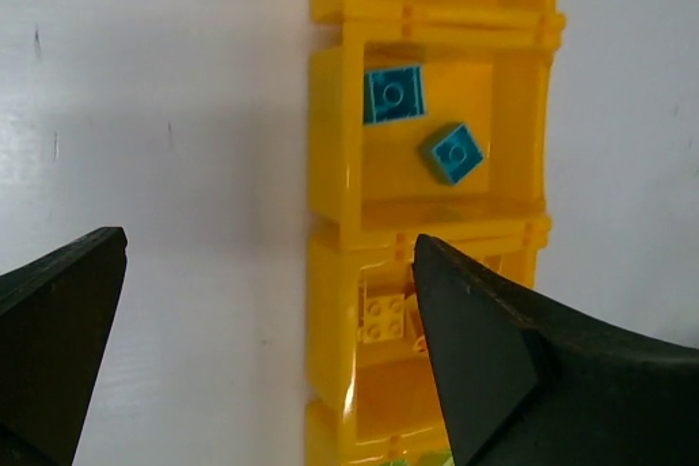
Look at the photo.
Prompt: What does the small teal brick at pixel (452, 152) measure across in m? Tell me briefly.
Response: The estimated width of the small teal brick at pixel (452, 152) is 0.037 m.

